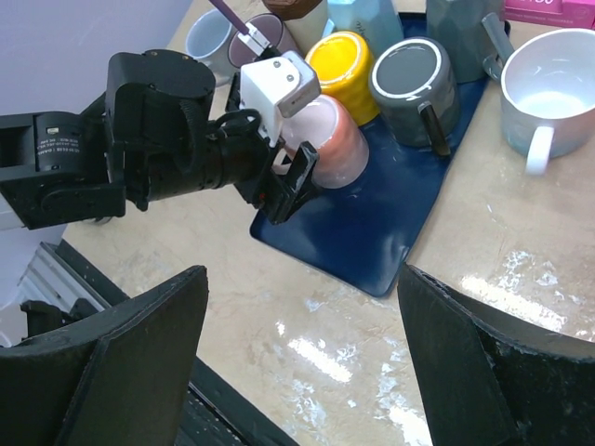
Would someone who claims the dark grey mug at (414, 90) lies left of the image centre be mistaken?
yes
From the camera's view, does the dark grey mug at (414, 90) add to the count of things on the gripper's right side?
yes
